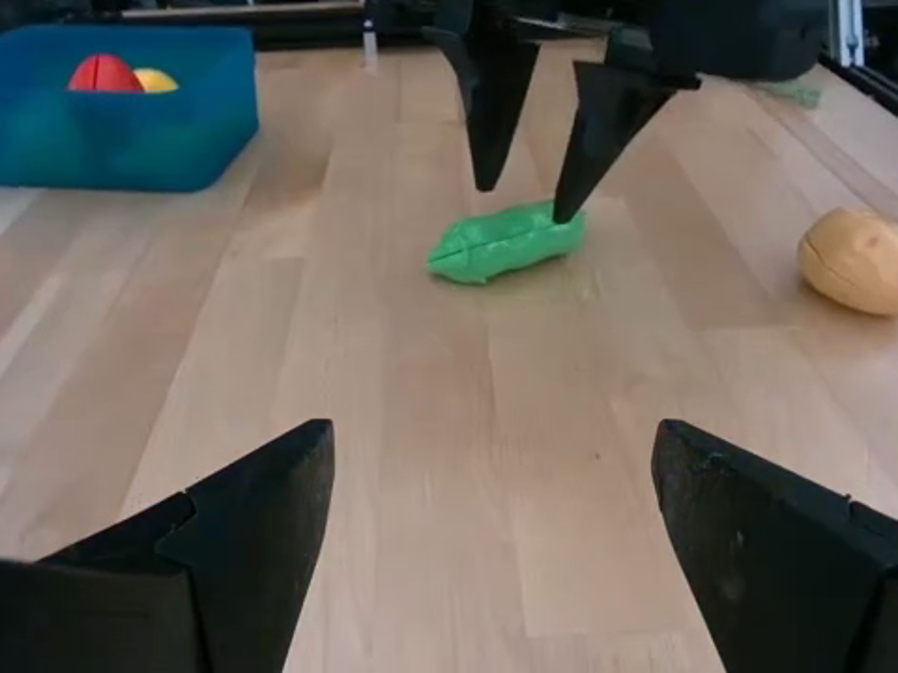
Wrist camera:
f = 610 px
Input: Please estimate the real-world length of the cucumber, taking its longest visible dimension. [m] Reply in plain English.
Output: Somewhere around 0.082 m.
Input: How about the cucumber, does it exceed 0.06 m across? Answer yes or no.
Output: No
